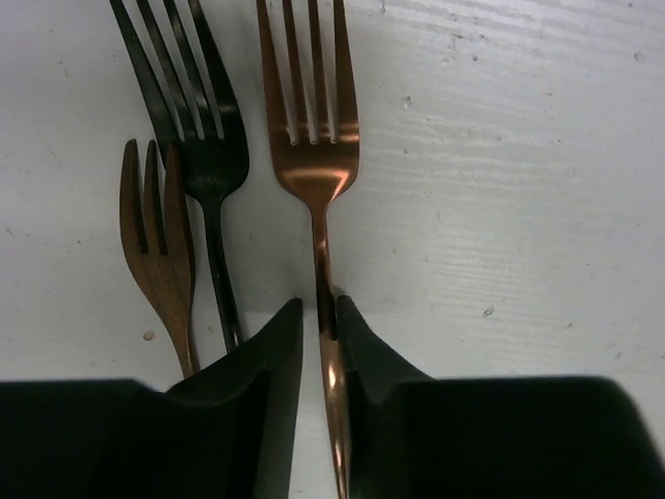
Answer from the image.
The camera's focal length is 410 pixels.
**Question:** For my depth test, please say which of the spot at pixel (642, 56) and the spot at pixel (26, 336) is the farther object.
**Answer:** spot at pixel (26, 336)

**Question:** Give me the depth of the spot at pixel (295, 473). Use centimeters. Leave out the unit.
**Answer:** 19.4

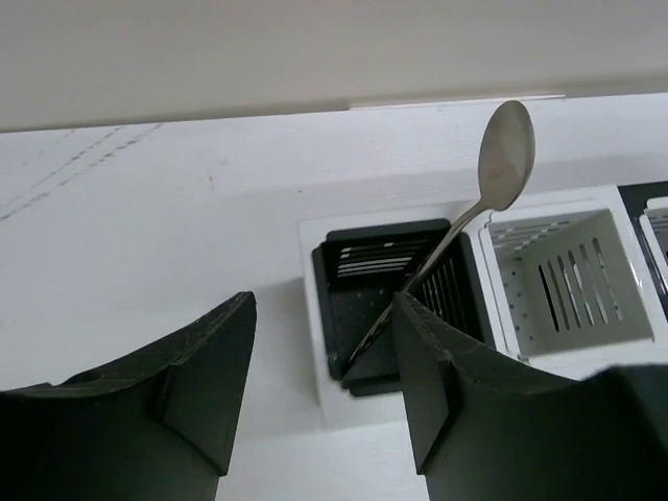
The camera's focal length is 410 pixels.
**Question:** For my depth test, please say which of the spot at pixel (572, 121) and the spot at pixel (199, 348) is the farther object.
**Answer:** spot at pixel (572, 121)

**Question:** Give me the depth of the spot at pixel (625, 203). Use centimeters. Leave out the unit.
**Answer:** 23.2

